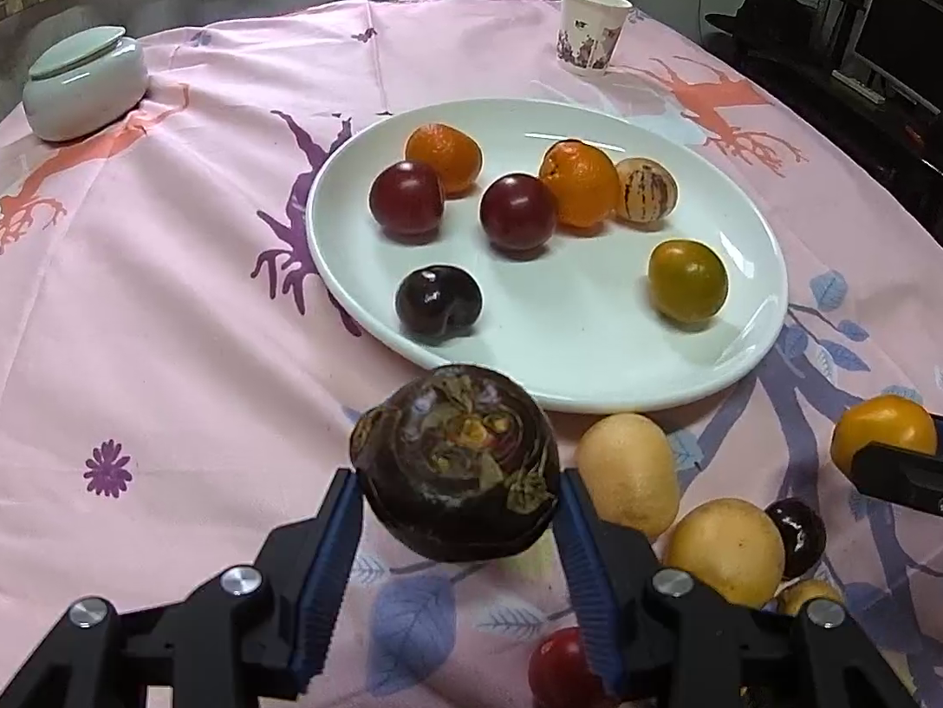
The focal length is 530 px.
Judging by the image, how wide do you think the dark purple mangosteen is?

4.2 centimeters.

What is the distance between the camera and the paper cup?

43.1 centimeters.

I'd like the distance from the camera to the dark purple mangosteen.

10.3 centimeters.

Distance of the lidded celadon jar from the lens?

35.6 centimeters.

